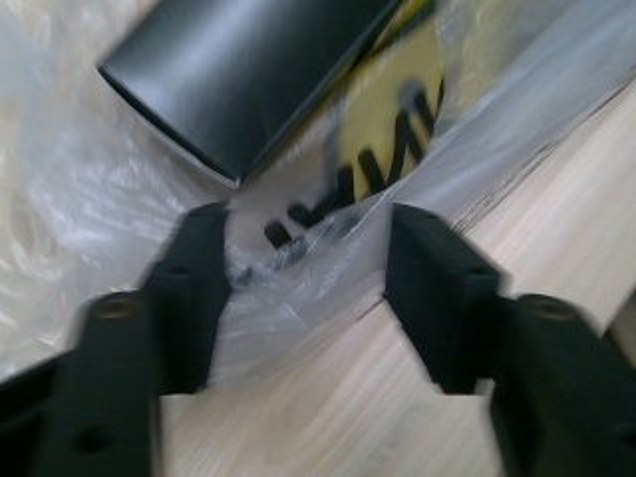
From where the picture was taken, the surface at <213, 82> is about eleven centimetres away.
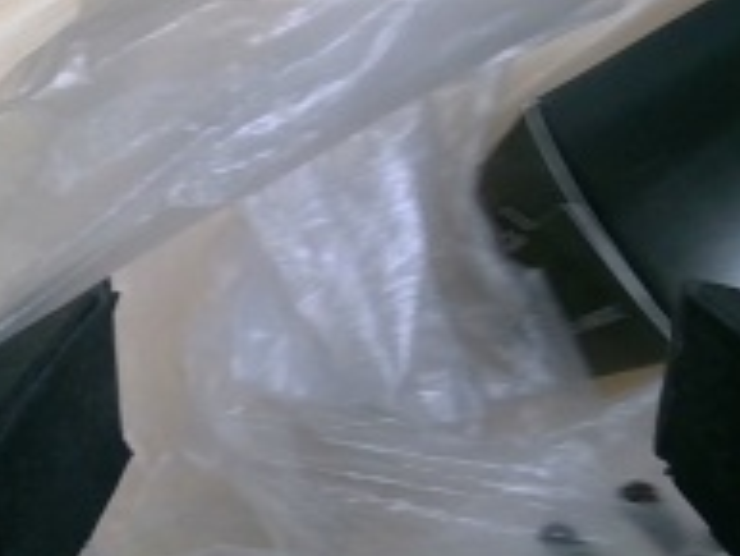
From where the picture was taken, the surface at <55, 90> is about eighteen centimetres away.
